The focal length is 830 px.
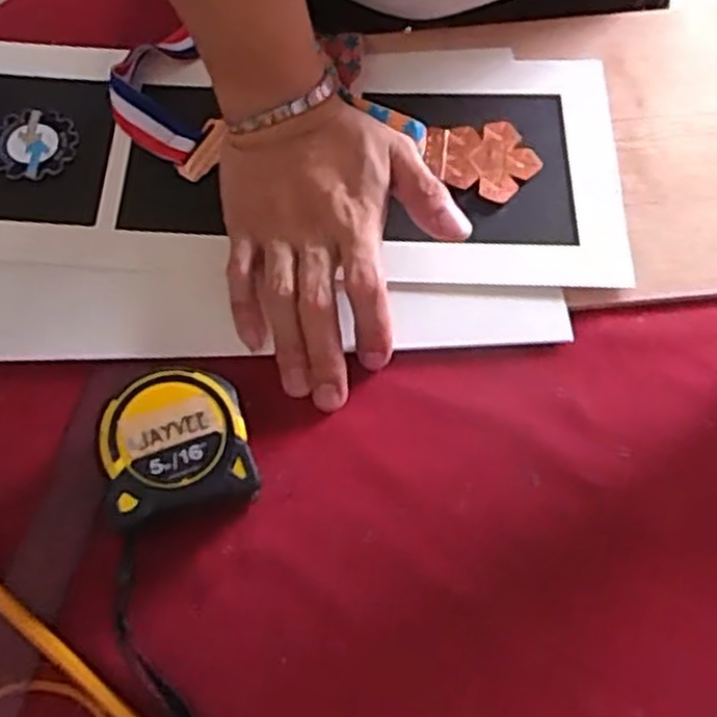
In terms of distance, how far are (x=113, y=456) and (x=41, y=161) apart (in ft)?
0.633

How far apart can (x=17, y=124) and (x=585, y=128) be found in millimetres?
324

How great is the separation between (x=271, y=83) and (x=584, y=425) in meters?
0.227

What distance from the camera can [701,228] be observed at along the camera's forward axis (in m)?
0.455

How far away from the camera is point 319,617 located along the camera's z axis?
37.5cm

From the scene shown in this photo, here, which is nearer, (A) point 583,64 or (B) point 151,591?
(B) point 151,591

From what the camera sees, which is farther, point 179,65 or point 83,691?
point 179,65

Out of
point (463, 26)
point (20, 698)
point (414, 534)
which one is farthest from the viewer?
point (463, 26)

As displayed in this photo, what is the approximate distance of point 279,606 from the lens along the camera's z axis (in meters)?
0.374

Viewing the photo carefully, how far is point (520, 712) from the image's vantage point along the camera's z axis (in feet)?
1.172

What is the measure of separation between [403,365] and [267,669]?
15.5 cm

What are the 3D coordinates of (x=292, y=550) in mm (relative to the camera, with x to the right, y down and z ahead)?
(-31, 87, 385)

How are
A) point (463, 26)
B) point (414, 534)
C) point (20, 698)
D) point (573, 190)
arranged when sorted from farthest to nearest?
point (463, 26)
point (573, 190)
point (414, 534)
point (20, 698)

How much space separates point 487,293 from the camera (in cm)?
43.8

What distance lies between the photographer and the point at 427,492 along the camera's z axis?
0.400 meters

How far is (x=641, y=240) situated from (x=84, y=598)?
328 millimetres

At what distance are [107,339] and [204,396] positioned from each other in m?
0.092

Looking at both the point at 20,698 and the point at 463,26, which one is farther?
the point at 463,26

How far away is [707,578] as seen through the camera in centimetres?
38.7

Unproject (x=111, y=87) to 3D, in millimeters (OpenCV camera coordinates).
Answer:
(-141, -155, 454)

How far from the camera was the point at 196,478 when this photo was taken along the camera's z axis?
35.6 cm

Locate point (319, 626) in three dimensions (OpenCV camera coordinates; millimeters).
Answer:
(-18, 117, 373)

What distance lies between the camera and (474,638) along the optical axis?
0.371 m
